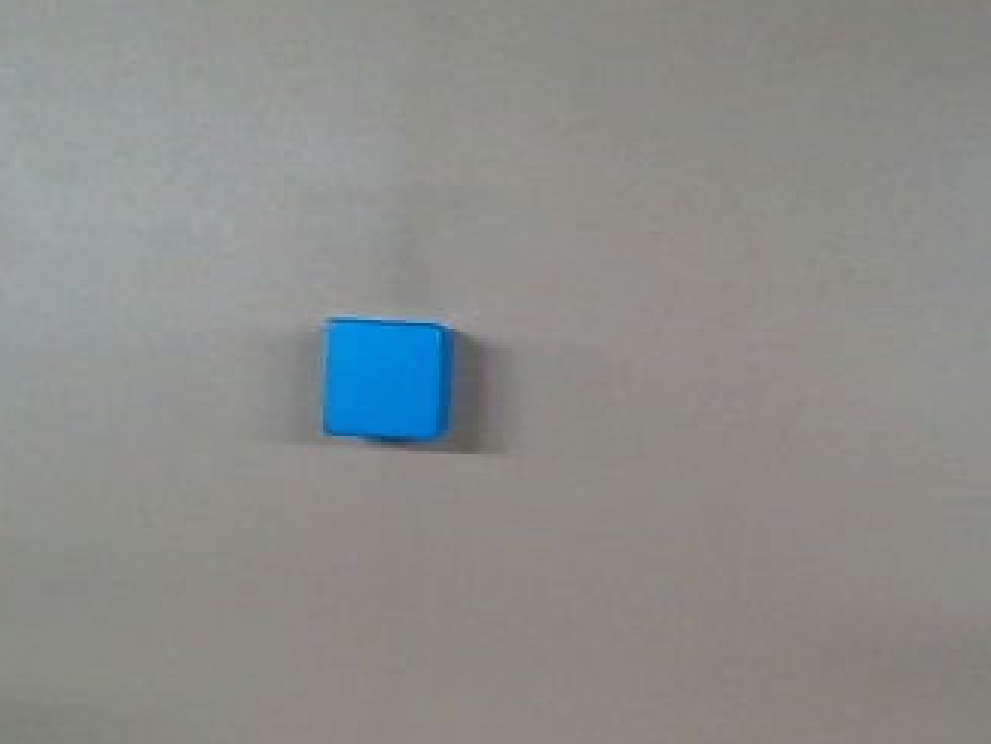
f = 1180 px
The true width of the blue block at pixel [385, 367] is 5.2 cm.
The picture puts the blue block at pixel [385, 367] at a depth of 49.2 cm.
